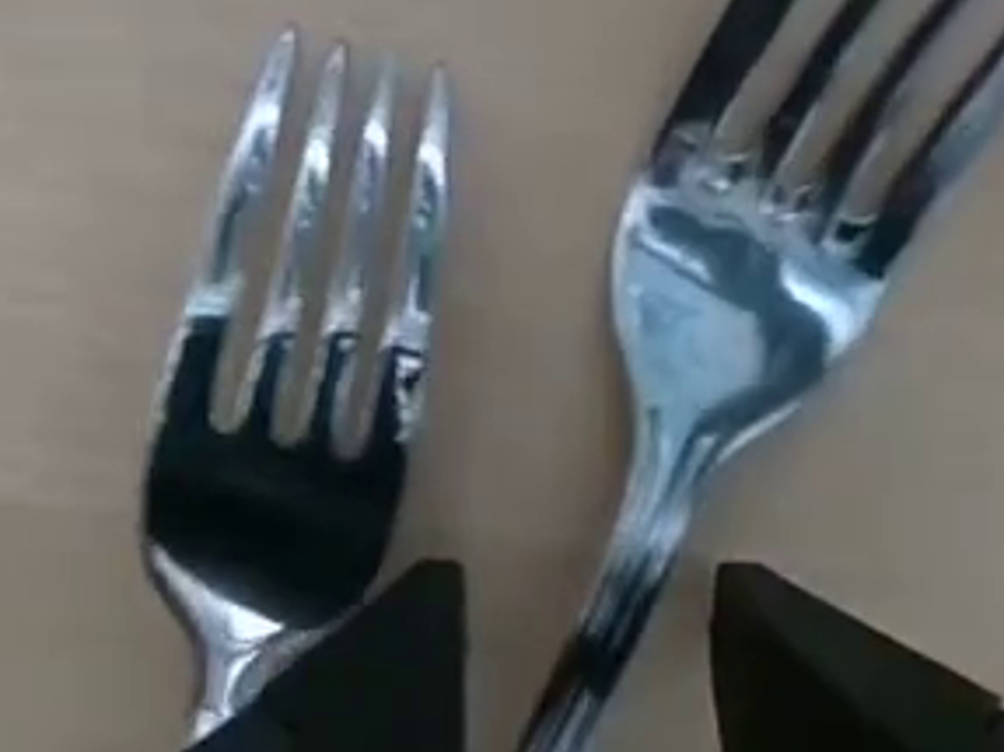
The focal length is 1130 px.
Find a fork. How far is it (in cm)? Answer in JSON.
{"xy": [271, 494], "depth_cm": 9.5}
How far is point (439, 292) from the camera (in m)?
0.096
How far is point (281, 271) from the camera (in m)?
0.094
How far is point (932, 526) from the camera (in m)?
0.105
